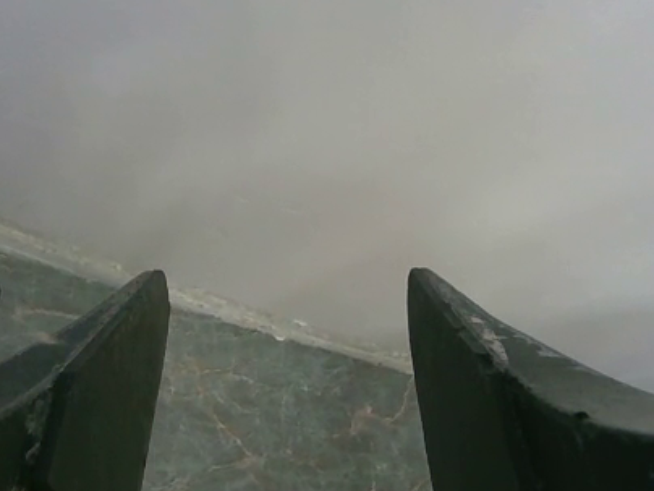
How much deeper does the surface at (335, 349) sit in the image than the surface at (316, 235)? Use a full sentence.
The surface at (335, 349) is farther from the camera than the surface at (316, 235) by 0.165 m.
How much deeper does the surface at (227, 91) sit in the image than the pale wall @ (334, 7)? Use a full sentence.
The surface at (227, 91) is farther from the camera than the pale wall @ (334, 7) by 0.039 m.
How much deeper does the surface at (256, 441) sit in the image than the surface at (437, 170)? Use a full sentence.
The surface at (256, 441) is farther from the camera than the surface at (437, 170) by 0.137 m.
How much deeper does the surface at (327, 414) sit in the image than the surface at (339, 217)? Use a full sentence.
The surface at (327, 414) is farther from the camera than the surface at (339, 217) by 0.156 m.
